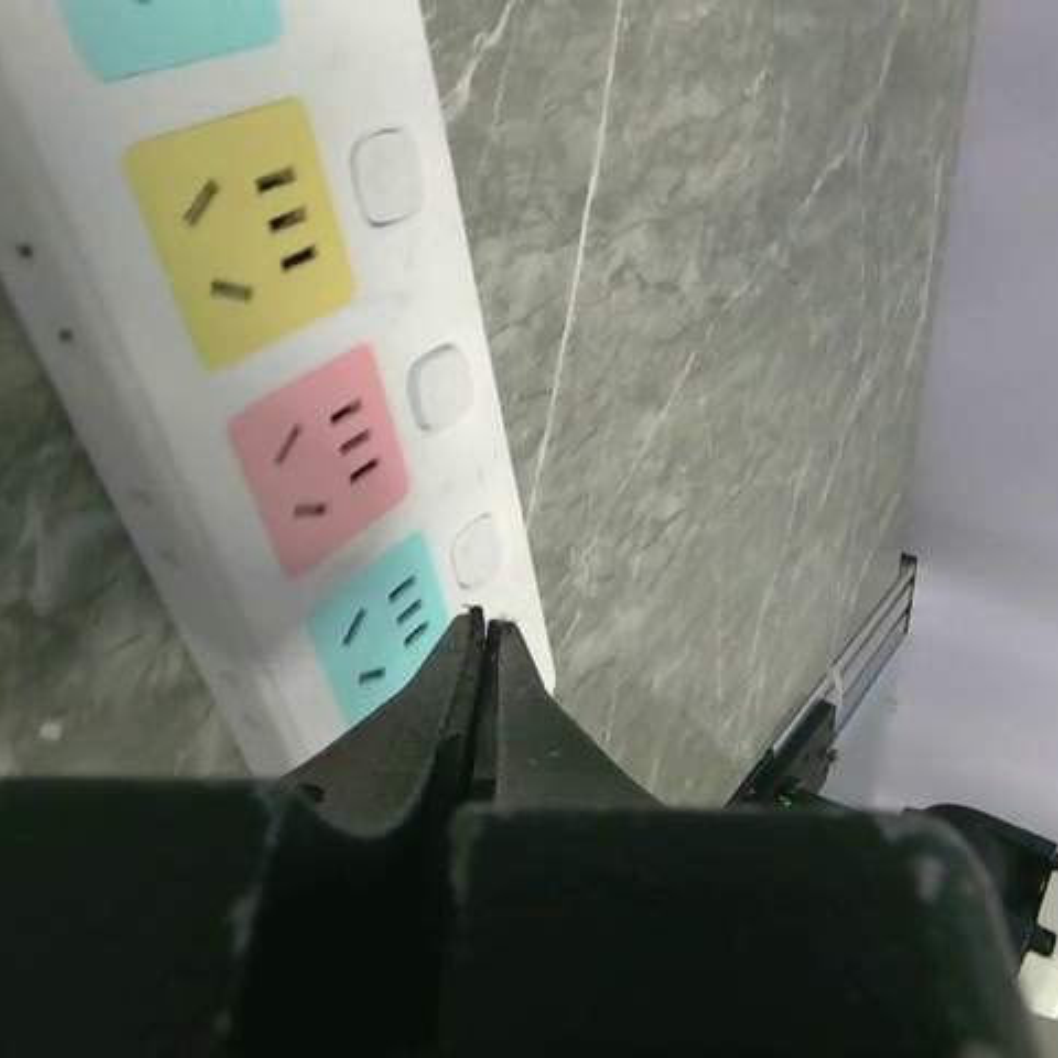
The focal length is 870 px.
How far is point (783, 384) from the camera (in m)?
0.399
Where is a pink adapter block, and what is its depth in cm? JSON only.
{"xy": [318, 450], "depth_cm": 15.6}
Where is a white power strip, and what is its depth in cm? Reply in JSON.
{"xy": [206, 186], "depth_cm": 12.8}
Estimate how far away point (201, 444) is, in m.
0.138
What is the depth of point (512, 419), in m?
0.248
